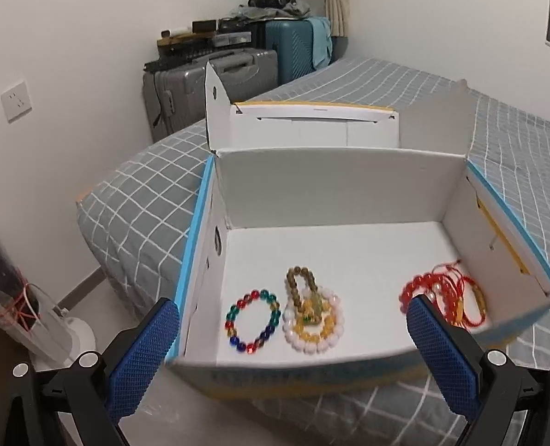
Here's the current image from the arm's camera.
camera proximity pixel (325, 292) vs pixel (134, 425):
pixel (325, 292)
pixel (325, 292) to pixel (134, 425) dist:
31 inches
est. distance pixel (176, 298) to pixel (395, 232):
12 inches
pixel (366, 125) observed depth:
21 inches
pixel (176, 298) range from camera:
7 inches
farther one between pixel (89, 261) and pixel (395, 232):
pixel (89, 261)
